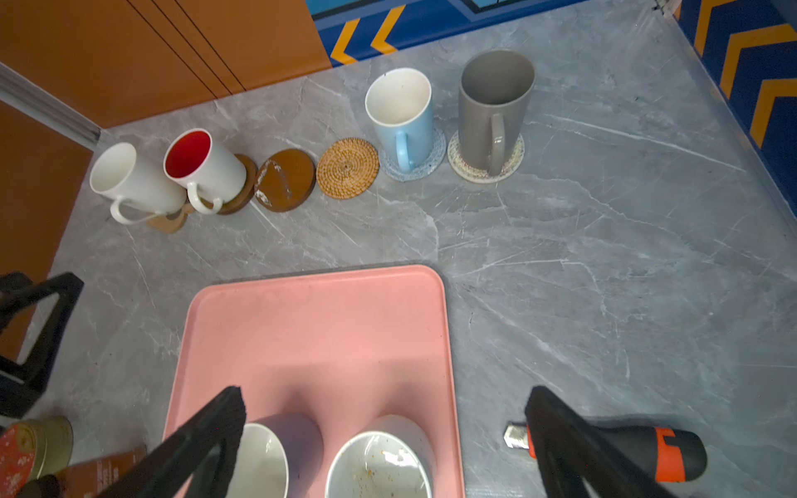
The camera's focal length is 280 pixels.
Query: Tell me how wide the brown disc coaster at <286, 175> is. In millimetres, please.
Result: 107
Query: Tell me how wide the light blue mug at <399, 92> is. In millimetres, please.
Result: 71
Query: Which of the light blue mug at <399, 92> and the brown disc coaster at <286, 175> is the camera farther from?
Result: brown disc coaster
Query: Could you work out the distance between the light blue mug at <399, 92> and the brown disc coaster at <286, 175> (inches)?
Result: 8.8
